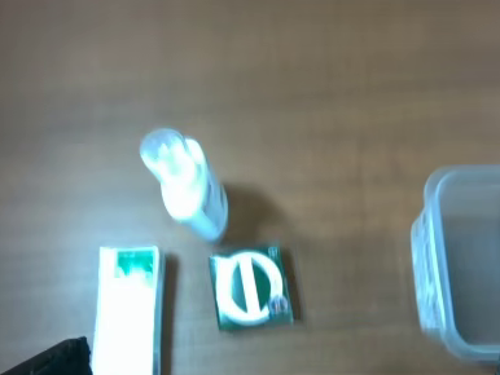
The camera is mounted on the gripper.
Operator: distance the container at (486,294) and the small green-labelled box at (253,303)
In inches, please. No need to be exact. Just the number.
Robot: 8
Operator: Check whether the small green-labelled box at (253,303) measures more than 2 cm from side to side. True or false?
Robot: true
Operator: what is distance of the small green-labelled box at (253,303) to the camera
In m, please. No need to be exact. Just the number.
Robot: 0.35
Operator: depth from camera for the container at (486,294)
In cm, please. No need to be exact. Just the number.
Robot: 37
